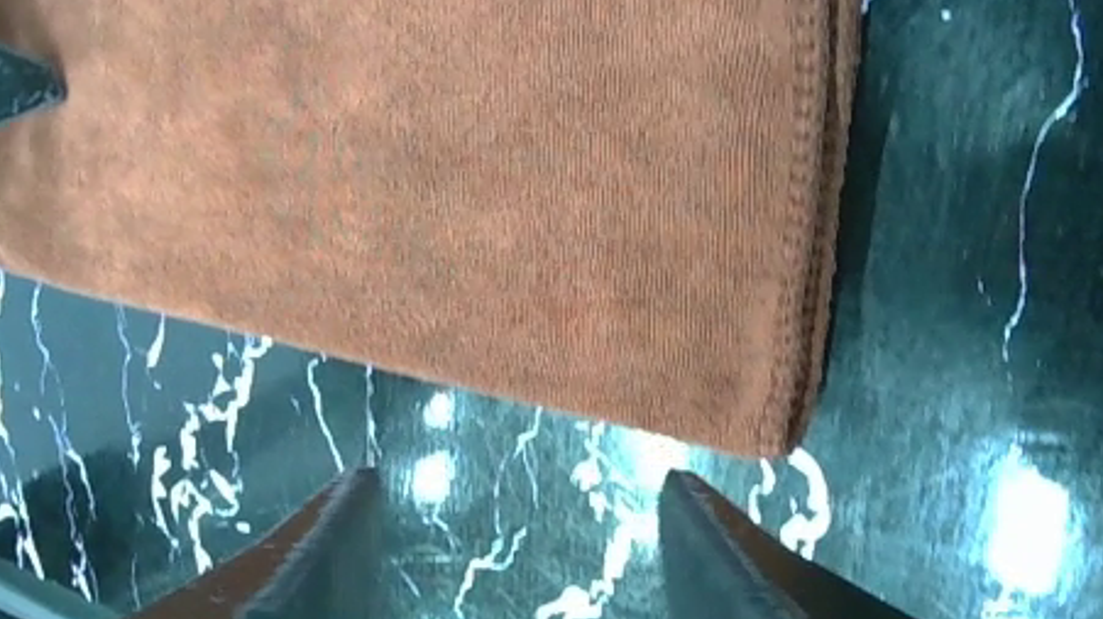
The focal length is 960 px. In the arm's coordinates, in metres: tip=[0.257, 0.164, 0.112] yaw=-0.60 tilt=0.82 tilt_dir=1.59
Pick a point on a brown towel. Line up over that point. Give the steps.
Brown towel: pixel (456, 64)
Spot straight below the gripper: (716, 379)
Error right in the image: about -0.069 m
Error up in the image: about 0.072 m
Image right, in the arm's axes = (cos(yaw), sin(yaw)) = (cos(-0.60), sin(-0.60)) = (0.825, -0.565)
Image up, in the arm's axes = (-sin(yaw), cos(yaw)) = (0.565, 0.825)
Move = error right * image right + error up * image up = -0.069 * (0.825, -0.565) + 0.072 * (0.565, 0.825) = (-0.016, 0.098) m
Goal = tip + move = (0.257, 0.164) + (-0.016, 0.098) = (0.241, 0.262) m
Distance to move = sqrt((-0.016)^2 + 0.098^2) = 0.099 m
Lined up to begin with (within 0.02 m)? 0.099 >= 0.02, so no
